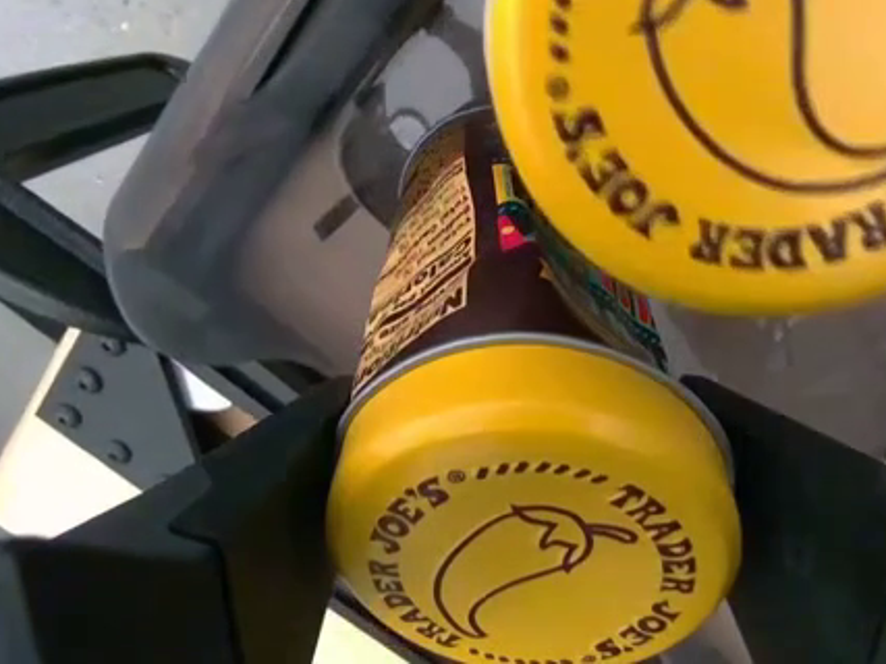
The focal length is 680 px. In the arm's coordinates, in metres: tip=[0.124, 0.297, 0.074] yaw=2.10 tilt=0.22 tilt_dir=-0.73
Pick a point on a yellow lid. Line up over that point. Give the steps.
Yellow lid: pixel (534, 521)
Where the gripper would land: (519, 415)
Error right in the picture ≈ 0.007 m
Error up in the picture ≈ 0.013 m (measured parallel to the ground, though from here the point appears below the landing spot)
Picture right, in the arm's axes = (cos(yaw), sin(yaw)) = (cos(2.10), sin(2.10)) = (-0.505, 0.863)
Picture up, in the arm's axes = (-sin(yaw), cos(yaw)) = (-0.863, -0.505)
Move = error right * picture right + error up * picture up = 0.007 * (-0.505, 0.863) + 0.013 * (-0.863, -0.505) = (-0.015, -0.001) m
Target = tip + move = (0.124, 0.297) + (-0.015, -0.001) = (0.109, 0.296) m
Length of the move = sqrt((-0.015)^2 + (-0.001)^2) = 0.015 m
Lined up to begin with (within 0.02 m)? 0.015 < 0.02, so yes
